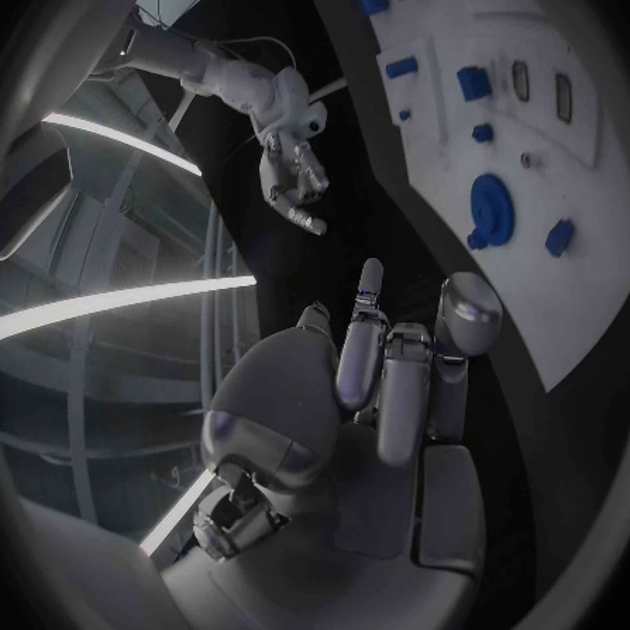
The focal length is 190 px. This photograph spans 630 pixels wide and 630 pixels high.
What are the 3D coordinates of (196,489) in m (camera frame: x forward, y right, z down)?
(1.088, -0.905, 1.076)

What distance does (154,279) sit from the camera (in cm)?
210.0

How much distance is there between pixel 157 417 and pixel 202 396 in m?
0.56

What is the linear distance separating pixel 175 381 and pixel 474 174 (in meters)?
2.42

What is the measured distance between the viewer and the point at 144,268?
1977mm

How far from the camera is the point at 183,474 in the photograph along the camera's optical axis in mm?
1566

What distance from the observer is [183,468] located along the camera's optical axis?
159.1cm

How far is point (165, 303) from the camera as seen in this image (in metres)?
2.02

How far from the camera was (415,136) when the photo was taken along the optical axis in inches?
9.17

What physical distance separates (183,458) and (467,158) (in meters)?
2.62

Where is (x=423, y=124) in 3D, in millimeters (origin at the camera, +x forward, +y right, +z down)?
(190, 149, -209)

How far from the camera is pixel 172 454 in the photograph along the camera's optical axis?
155.0cm

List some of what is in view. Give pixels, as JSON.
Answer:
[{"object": "board", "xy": [568, 207]}]

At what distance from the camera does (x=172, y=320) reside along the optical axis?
2060 mm
